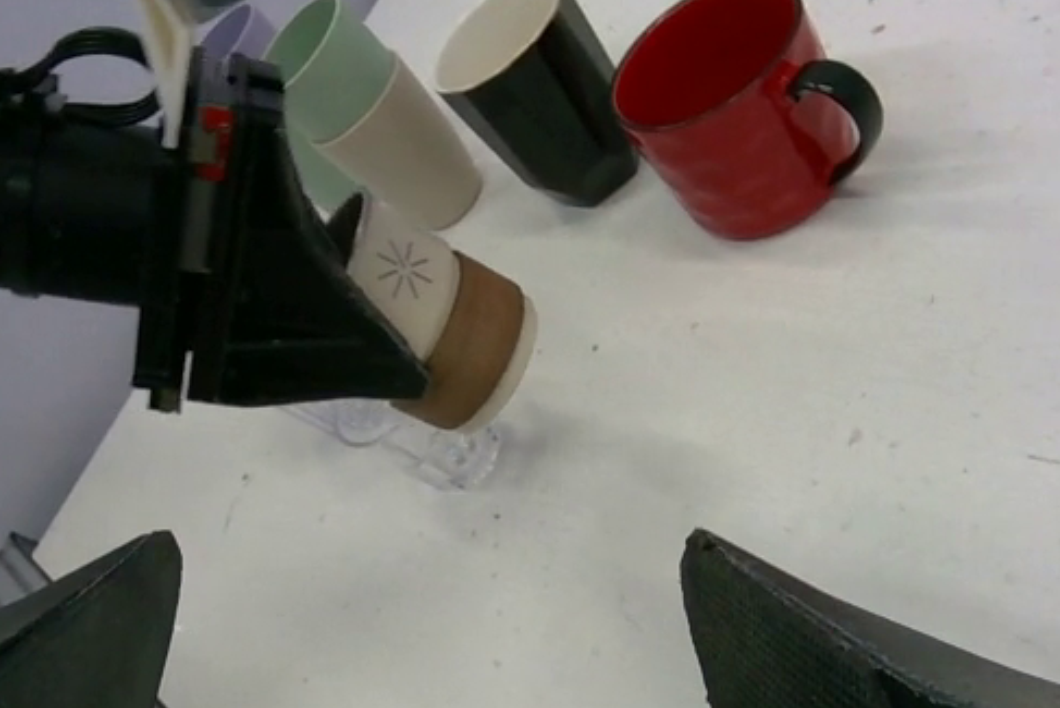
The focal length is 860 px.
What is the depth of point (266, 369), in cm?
27.3
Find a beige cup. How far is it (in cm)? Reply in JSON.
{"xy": [403, 151], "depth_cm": 53.2}
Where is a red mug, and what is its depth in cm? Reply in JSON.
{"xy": [732, 101], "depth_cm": 34.3}
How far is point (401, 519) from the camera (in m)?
0.48
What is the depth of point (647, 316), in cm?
43.3
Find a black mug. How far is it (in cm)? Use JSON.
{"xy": [525, 68], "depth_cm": 42.0}
